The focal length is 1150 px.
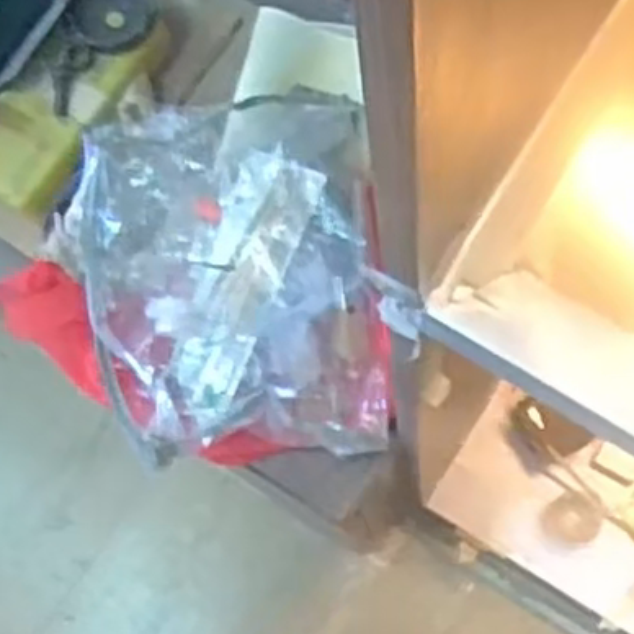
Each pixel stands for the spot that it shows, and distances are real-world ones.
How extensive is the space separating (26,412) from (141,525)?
0.211 meters

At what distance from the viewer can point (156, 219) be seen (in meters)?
1.029

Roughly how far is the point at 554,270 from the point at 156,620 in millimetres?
952

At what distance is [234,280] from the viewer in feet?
3.468

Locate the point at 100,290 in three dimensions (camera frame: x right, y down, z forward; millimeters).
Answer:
(-196, -23, 1063)

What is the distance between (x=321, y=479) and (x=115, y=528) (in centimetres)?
46.9

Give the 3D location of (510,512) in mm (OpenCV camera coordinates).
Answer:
(227, 229, 1320)

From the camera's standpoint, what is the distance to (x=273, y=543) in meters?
1.426

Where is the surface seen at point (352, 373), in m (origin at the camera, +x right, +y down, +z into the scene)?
(0.031, 0.051, 1.012)

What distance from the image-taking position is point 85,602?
4.655 feet

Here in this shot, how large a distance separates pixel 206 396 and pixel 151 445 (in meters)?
0.064

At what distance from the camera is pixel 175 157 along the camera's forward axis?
101.5cm

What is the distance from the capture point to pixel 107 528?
4.766ft

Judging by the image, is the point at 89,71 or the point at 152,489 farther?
the point at 152,489

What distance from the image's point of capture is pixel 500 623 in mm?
1351

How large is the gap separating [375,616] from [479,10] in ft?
2.797

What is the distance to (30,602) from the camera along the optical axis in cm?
144.4

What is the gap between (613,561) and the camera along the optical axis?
1.306m

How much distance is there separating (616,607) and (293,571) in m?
0.397
